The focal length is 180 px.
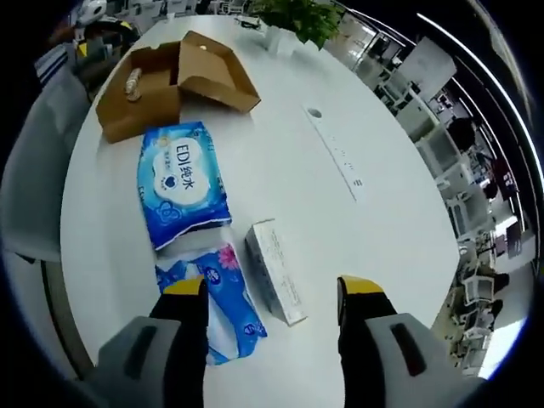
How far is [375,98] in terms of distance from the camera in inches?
27.72

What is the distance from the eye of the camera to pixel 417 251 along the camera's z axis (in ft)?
1.15

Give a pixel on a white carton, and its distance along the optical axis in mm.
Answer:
(275, 270), 176 mm

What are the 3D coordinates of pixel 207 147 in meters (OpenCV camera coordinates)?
(-0.094, -0.079, 0.240)

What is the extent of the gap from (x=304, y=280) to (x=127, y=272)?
25.4 cm

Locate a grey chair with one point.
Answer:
[35,161]

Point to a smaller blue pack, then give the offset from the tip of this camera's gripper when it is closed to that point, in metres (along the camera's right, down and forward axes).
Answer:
[222, 302], offset (-0.061, 0.043, 0.024)

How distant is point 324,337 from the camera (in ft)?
0.69

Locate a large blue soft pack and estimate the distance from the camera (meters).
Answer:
[183,183], 0.207 meters

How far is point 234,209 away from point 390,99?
130.40 inches

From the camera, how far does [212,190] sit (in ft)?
0.70

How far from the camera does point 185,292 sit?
0.268 ft

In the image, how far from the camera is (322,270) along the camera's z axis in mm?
256

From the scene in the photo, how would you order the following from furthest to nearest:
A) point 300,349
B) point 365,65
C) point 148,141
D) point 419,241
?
point 365,65
point 419,241
point 148,141
point 300,349

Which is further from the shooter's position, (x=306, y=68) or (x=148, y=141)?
(x=306, y=68)

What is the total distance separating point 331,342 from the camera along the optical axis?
207 millimetres

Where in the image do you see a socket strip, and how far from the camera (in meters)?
[336,154], 0.375 meters

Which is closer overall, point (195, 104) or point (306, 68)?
point (195, 104)

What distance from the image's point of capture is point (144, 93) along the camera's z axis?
18.6 centimetres

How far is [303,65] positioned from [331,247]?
28.11 inches

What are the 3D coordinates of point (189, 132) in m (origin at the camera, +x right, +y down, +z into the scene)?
(-0.130, -0.109, 0.244)

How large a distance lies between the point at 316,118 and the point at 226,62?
1.023 ft

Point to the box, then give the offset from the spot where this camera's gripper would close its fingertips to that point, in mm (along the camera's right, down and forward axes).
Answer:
(136, 102), offset (-227, -213, 60)
